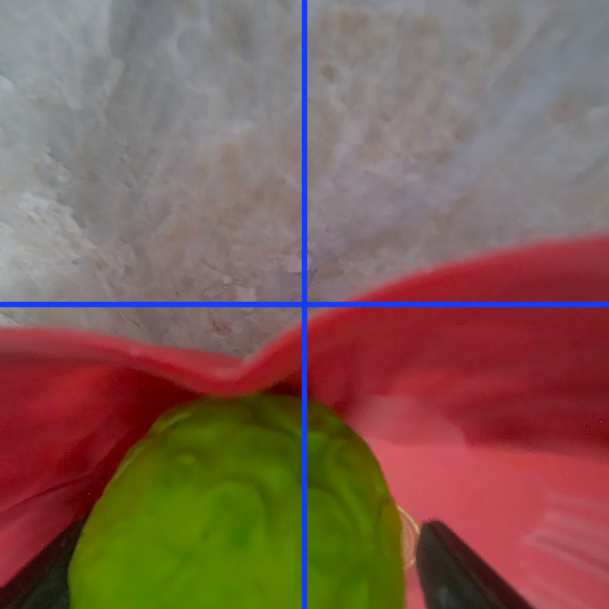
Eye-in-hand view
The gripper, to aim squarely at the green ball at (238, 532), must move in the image up.
